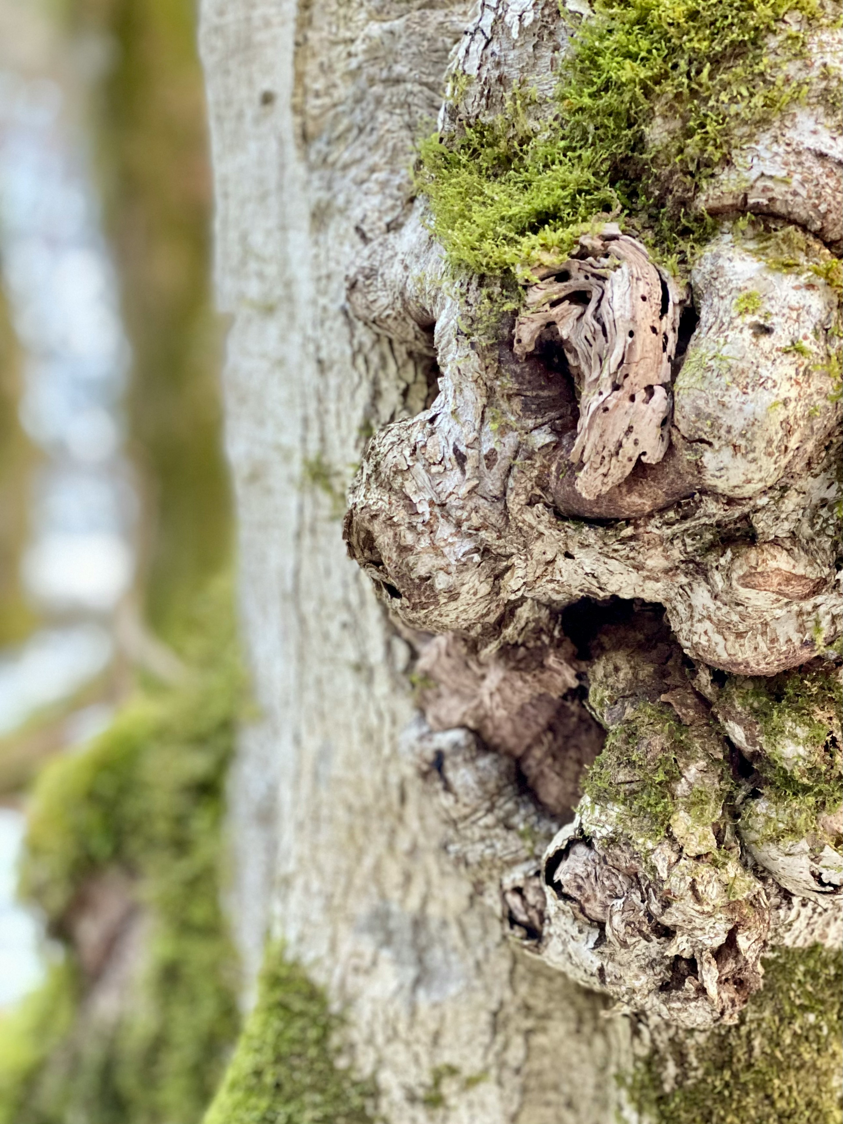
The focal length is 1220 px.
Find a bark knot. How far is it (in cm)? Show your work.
Location: (610, 352)
Endpoints: (604, 228), (622, 480)
Size in pixels = √((622 - 604)² + (480 - 228)²) = 253 px
Actual size ≈ 9.5 cm
Depth = focal length × actual size / size in pixels = 1220 × 9.5 / 253 = 45.8 cm
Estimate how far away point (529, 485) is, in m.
0.497
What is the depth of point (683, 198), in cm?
48.5
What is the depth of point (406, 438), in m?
0.511
